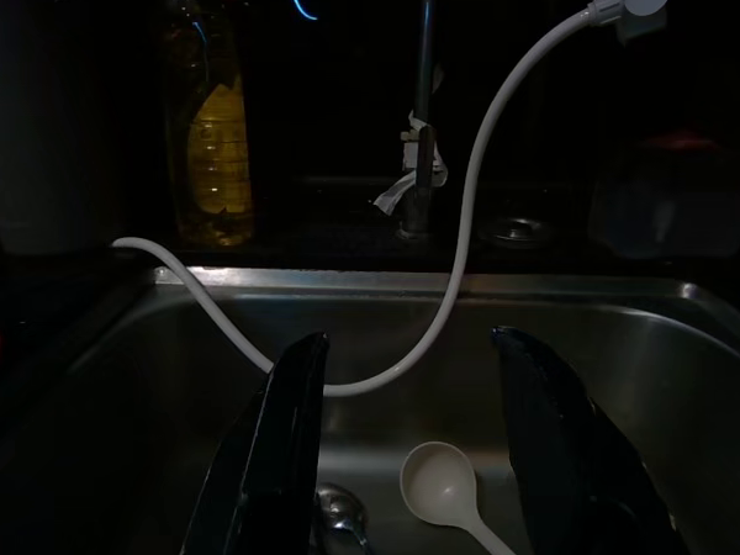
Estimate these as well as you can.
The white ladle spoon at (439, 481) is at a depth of 0.47 m.
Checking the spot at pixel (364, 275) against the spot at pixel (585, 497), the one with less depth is the spot at pixel (585, 497).
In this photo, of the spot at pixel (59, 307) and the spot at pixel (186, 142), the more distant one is the spot at pixel (186, 142).
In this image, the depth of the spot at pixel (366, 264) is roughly 0.47 m.
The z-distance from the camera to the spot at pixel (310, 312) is 0.47 m.
